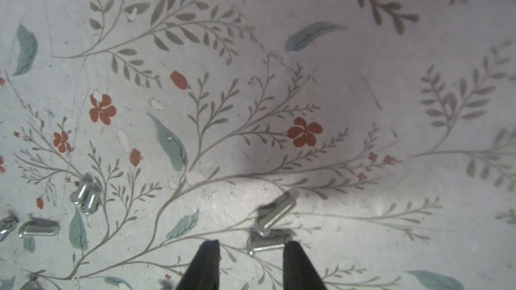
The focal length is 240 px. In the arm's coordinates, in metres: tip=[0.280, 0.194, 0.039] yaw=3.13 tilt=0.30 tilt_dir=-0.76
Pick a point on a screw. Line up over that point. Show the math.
Screw: at (265, 221)
Spot straight below the gripper: (263, 210)
Error right in the image: about 0.002 m
Error up in the image: about -0.005 m
Image right, in the arm's axes = (cos(yaw), sin(yaw)) = (cos(3.13), sin(3.13)) = (-1.000, 0.012)
Image up, in the arm's axes = (-sin(yaw), cos(yaw)) = (-0.012, -1.000)
Move = error right * image right + error up * image up = 0.002 * (-1.000, 0.012) + (-0.005) * (-0.012, -1.000) = (-0.002, 0.005) m
New position = tip + move = (0.280, 0.194) + (-0.002, 0.005) = (0.278, 0.199) m
Distance to move = sqrt((-0.002)^2 + 0.005^2) = 0.005 m
Lined up to begin with (within 0.02 m)? 0.005 < 0.02, so yes
